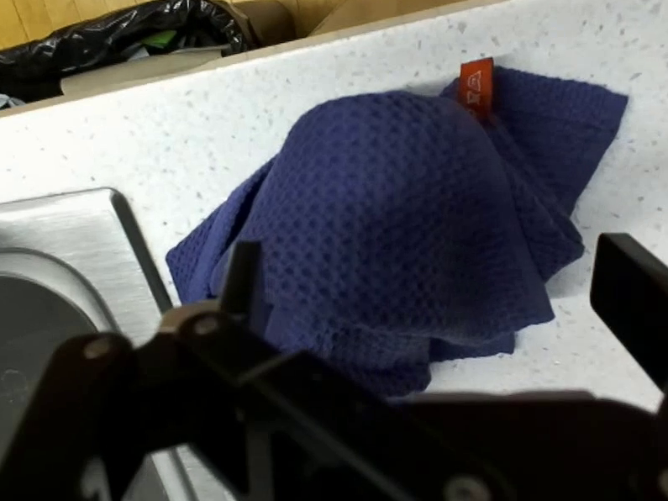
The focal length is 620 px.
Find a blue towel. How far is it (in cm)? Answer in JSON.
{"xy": [403, 209], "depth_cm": 19.1}
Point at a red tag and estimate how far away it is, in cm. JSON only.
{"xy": [474, 81], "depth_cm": 24.0}
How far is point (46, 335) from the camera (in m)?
0.337
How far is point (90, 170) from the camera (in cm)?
27.9
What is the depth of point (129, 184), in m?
0.279
